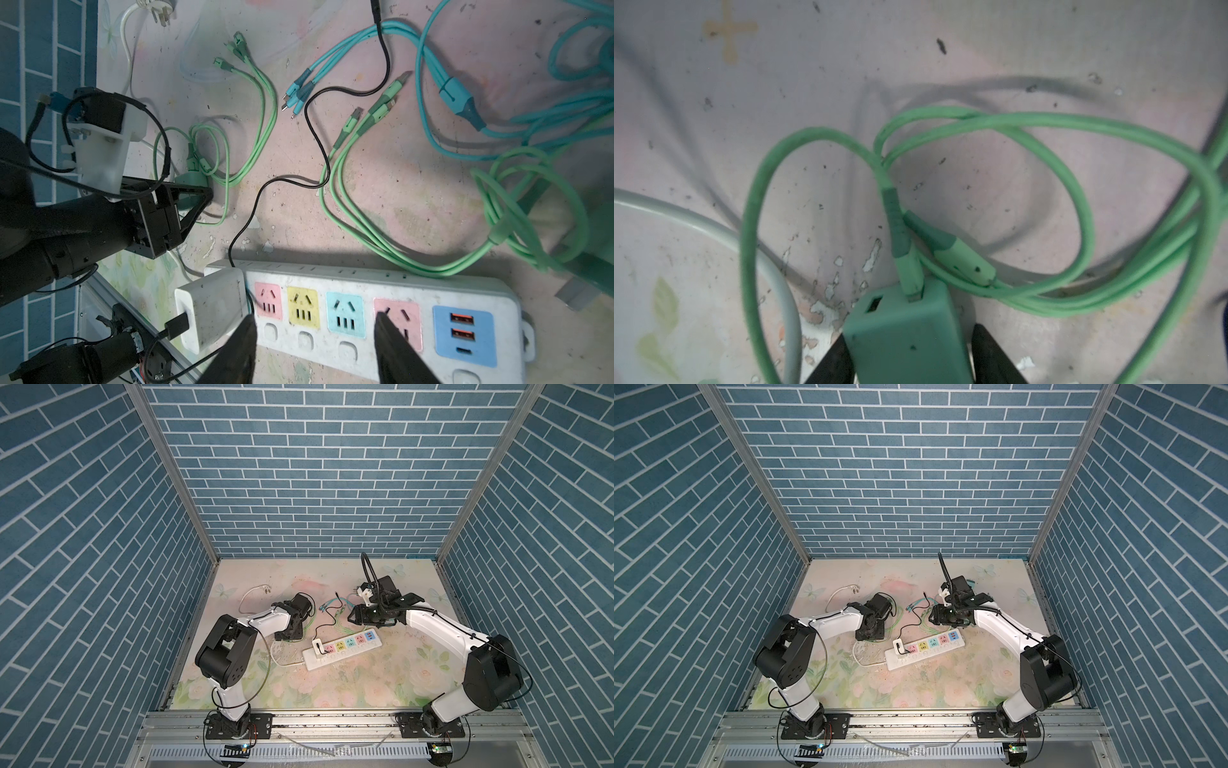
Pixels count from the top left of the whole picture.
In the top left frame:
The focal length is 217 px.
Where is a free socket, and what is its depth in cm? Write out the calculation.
Location: (302, 307)
Endpoints: (303, 288), (304, 326)
Size in the image = sqrt((304 - 303)**2 + (326 - 288)**2) = 38 px
Physical size ~ 3.4 cm
Depth = focal length * physical size / size in the image = 217 * 3.4 / 38 = 19.4 cm
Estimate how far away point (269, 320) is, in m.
0.225
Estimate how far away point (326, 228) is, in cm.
22.3
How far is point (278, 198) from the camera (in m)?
0.249
